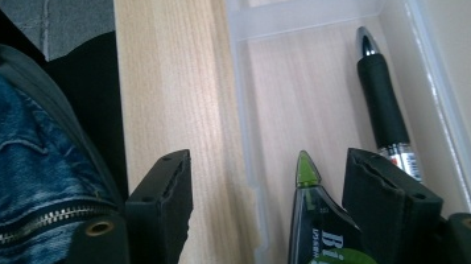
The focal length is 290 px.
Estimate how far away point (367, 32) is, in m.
0.123
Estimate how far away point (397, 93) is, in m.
0.118
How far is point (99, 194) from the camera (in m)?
0.170
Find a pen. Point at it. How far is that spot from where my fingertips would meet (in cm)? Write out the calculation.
Where the fingertips would meet: pixel (266, 171), depth ≈ 11.2 cm
Pen: pixel (387, 119), depth ≈ 11.0 cm
Ahead = object depth - fingertip depth = 11.0 - 11.2 = -0.2 cm
Right of the fingertips ≈ 4.7 cm
Down from the fingertips ≈ -2.0 cm
Straight-line distance = √(ahead² + right² + down²) = √((-0.2)² + 4.7² + (-2.0)²) = 5.1 cm
